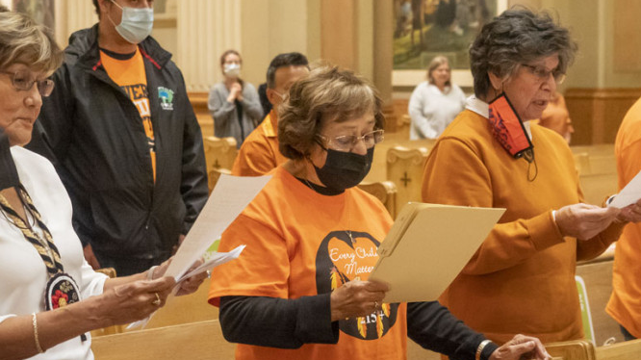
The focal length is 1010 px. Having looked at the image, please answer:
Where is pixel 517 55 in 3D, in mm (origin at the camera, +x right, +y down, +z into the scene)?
(533, -337, 2731)

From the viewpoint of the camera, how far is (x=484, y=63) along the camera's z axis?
9.22 feet

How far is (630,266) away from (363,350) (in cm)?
135

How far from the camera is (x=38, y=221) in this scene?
197 centimetres

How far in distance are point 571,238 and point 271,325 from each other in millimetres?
1076

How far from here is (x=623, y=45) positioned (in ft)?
40.2

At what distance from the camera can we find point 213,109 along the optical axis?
300 inches

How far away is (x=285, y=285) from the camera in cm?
216

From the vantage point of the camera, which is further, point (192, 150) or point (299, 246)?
point (192, 150)

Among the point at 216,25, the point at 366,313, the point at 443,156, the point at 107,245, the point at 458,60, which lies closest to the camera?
the point at 366,313

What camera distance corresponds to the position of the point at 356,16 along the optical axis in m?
11.1

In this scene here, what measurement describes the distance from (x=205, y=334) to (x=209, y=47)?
7206mm

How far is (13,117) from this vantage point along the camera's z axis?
6.19ft

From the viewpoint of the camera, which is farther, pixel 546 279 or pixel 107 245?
pixel 107 245

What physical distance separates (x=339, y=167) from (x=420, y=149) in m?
4.22

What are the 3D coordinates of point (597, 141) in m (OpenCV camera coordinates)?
(3.37, -0.46, 12.25)

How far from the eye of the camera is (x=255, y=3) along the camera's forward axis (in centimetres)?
1016

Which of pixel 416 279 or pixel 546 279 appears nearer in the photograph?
pixel 416 279

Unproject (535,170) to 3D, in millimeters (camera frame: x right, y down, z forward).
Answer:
(585, -25, 2744)

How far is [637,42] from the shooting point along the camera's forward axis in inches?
481

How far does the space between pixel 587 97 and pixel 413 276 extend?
10768 millimetres

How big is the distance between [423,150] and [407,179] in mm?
226

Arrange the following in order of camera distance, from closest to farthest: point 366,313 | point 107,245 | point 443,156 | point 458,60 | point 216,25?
point 366,313
point 443,156
point 107,245
point 216,25
point 458,60
